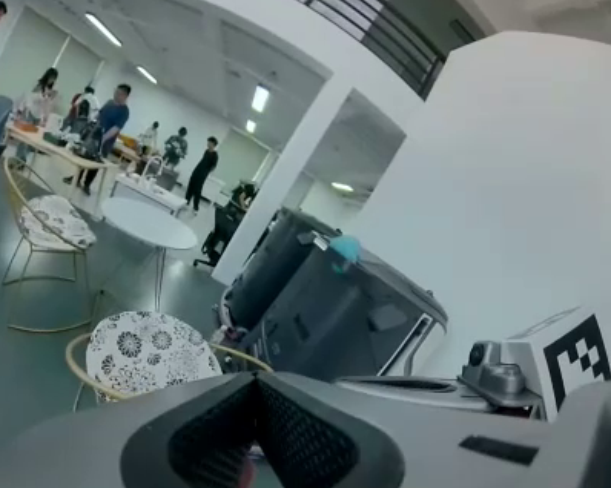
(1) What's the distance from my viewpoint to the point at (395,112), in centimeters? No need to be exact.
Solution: 231 centimeters
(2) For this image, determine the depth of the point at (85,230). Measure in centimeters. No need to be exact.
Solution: 84 centimeters
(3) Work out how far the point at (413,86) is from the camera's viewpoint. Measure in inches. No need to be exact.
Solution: 94 inches
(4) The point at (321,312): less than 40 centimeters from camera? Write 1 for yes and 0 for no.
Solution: 0
